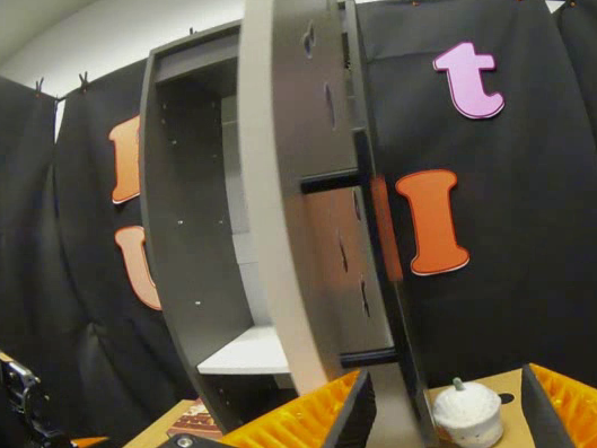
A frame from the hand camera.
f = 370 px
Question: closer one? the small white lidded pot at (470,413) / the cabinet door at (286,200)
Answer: the cabinet door

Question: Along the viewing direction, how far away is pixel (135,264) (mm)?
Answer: 1140mm

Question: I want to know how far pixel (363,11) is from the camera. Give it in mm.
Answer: 974mm

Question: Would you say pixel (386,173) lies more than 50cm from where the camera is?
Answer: yep

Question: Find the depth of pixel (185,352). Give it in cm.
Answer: 58.2cm

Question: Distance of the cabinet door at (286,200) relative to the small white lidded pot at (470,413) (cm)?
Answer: 58.8cm

